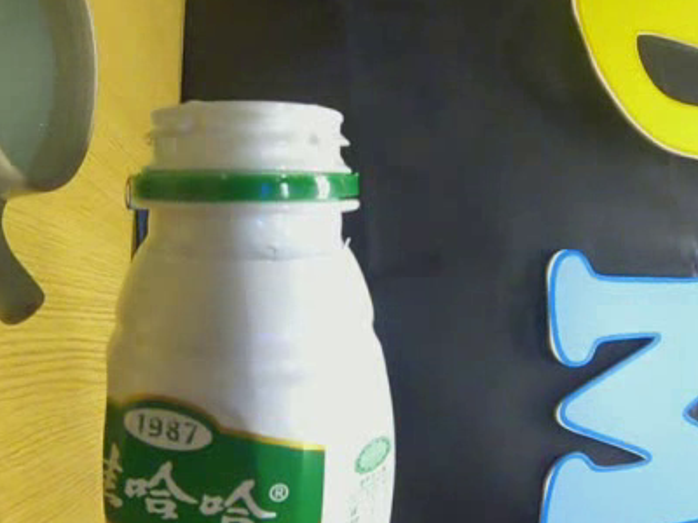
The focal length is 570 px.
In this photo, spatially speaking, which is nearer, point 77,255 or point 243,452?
point 243,452

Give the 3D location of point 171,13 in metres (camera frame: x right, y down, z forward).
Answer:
(-0.165, -0.291, 0.496)

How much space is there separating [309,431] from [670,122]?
0.644 metres

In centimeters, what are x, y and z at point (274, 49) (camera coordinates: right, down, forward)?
(-6.7, -24.7, 53.2)

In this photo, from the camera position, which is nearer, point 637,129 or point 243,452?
point 243,452

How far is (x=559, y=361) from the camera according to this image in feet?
1.626

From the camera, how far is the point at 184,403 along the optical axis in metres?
0.079

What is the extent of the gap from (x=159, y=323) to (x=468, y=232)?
17.68 inches

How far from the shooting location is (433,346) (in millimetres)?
490

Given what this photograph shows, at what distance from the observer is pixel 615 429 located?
0.492m

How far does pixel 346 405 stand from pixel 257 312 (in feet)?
0.077

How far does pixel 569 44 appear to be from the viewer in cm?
55.2

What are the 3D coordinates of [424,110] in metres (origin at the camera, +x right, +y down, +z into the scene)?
(0.078, -0.166, 0.524)

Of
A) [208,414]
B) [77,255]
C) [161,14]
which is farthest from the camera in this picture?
[161,14]

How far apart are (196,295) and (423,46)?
1.743ft

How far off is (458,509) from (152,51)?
0.550 metres

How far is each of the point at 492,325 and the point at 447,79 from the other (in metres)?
0.273

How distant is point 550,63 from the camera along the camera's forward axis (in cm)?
54.5

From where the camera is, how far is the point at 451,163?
1.698 ft

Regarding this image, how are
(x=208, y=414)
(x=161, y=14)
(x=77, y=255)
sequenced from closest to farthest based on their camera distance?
(x=208, y=414) → (x=77, y=255) → (x=161, y=14)

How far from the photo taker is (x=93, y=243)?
1.095 feet

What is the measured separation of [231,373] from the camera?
0.081m

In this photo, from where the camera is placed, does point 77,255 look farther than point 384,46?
No
